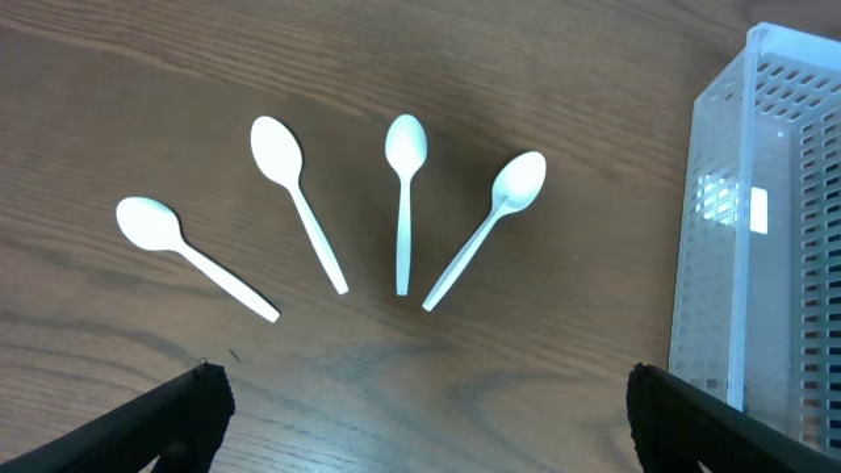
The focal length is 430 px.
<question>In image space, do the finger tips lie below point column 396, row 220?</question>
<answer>yes</answer>
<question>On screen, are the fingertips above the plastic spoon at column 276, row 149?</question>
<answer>no</answer>
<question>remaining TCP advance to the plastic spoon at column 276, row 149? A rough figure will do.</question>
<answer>290 mm</answer>
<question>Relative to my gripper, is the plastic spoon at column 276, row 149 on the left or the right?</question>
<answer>left</answer>
